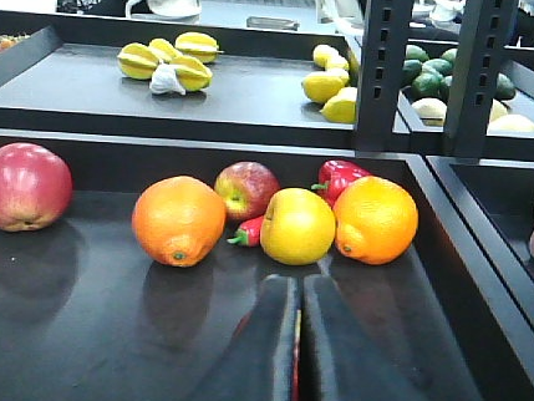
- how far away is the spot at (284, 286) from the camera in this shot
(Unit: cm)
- Around 11.3 centimetres.
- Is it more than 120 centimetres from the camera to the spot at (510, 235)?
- No.
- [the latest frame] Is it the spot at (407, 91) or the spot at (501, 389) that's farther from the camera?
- The spot at (407, 91).
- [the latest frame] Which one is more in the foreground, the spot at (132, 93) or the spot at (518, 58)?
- The spot at (132, 93).
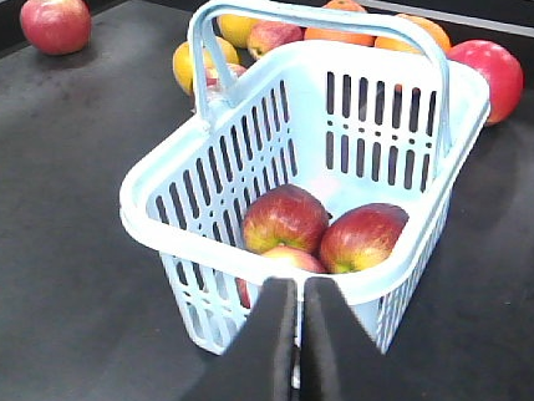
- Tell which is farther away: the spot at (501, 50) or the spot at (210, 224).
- The spot at (501, 50).
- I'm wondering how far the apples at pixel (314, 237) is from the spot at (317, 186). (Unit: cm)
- Around 13.1 centimetres.
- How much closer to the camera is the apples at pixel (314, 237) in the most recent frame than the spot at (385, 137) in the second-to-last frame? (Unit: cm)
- 32.4 centimetres.
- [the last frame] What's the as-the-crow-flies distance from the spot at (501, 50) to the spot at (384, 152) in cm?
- Around 20.0 centimetres.
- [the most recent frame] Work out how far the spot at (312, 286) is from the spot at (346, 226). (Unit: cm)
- Around 36.6 centimetres.
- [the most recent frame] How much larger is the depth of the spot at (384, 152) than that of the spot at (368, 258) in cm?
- Around 11.6 centimetres.
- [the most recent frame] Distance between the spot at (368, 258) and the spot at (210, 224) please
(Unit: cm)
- Around 13.1 centimetres.
